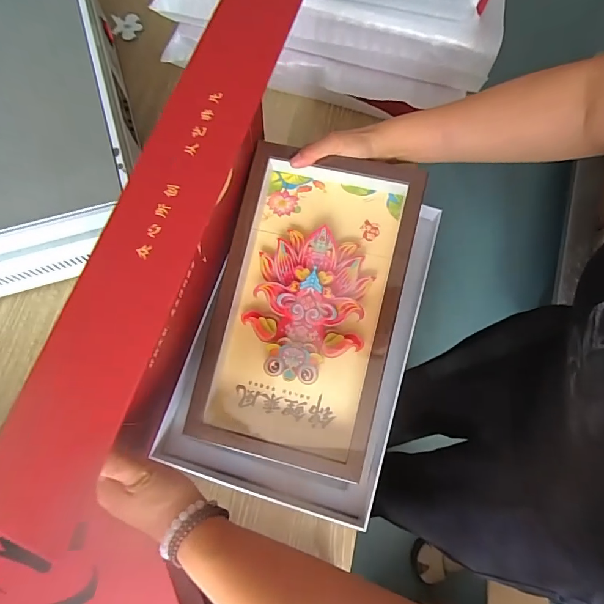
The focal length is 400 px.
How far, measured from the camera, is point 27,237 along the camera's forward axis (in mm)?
439

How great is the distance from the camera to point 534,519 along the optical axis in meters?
0.370

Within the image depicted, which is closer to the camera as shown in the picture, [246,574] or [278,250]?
[246,574]

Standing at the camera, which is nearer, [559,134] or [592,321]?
[592,321]

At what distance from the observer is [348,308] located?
1.506 feet

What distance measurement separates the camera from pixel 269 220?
19.57 inches

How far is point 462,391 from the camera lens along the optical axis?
0.540 meters

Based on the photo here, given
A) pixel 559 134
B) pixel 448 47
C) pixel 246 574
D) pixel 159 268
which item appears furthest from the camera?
pixel 448 47

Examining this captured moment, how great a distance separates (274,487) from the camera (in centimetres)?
46.0

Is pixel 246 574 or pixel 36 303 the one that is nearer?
pixel 246 574

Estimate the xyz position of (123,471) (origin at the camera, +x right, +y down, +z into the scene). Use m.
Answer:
(-0.141, 0.134, 0.316)

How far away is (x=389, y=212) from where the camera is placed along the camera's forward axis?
485mm

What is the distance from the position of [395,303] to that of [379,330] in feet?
0.121

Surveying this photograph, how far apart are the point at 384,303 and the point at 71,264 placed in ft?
1.309

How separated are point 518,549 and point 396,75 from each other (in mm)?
613

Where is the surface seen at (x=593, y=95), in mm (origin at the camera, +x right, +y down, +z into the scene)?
(232, -164, 316)

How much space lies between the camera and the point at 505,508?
41.3cm

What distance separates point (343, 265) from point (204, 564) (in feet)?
1.037

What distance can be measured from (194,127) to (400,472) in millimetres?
546

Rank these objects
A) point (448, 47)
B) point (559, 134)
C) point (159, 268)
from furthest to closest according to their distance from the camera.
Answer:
point (448, 47) > point (559, 134) > point (159, 268)

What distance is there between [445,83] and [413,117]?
167mm

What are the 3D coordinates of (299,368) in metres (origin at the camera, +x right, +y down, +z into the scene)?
(-0.002, 0.075, 0.447)

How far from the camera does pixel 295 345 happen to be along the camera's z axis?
45.6 cm
